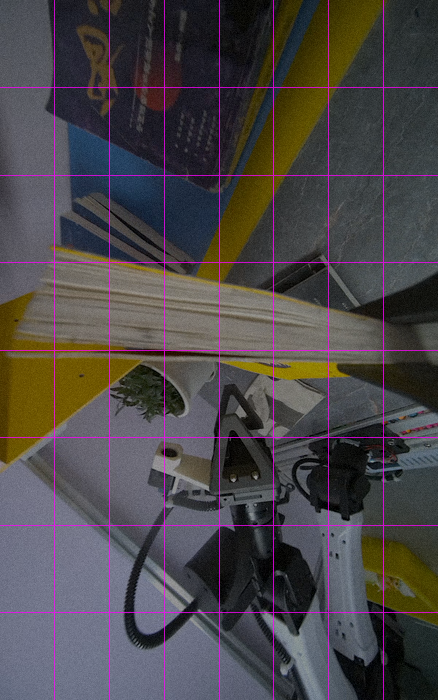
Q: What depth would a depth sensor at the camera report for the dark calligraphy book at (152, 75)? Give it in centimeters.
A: 17.5 centimeters
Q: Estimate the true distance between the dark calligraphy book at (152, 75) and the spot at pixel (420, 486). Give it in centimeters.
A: 73.2 centimeters
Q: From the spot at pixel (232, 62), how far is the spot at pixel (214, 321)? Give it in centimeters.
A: 19.6 centimeters
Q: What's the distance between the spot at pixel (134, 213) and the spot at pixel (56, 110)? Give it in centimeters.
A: 10.9 centimeters
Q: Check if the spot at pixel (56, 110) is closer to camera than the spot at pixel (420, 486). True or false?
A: True
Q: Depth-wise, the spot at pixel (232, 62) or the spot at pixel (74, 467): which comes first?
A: The spot at pixel (232, 62)
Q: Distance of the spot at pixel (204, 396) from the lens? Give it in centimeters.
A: 75.2 centimeters
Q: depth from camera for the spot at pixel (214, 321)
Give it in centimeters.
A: 6.1 centimeters
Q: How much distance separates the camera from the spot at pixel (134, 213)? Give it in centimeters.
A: 30.2 centimeters
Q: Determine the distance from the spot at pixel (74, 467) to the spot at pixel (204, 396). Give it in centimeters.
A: 36.0 centimeters
